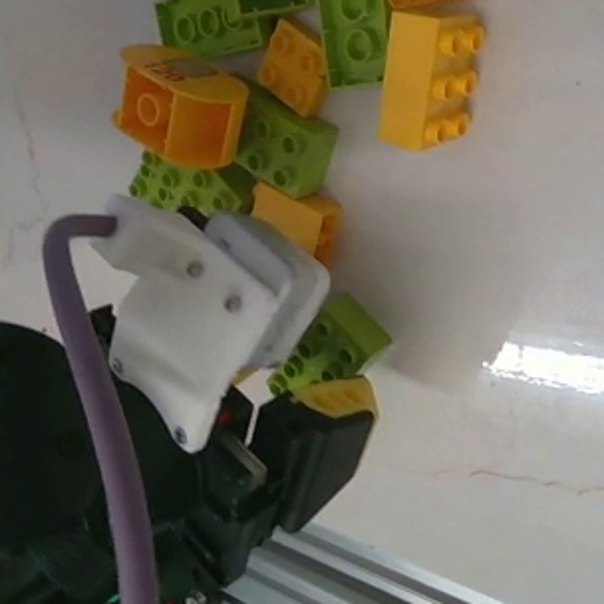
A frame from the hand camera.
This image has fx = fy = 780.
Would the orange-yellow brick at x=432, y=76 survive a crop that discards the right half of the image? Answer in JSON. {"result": "no"}
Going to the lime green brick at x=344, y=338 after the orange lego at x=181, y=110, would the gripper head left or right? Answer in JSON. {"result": "right"}
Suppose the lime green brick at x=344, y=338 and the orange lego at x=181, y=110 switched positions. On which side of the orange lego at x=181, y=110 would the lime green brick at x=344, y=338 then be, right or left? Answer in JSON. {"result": "left"}
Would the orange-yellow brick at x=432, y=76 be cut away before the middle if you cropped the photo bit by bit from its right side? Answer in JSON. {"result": "yes"}
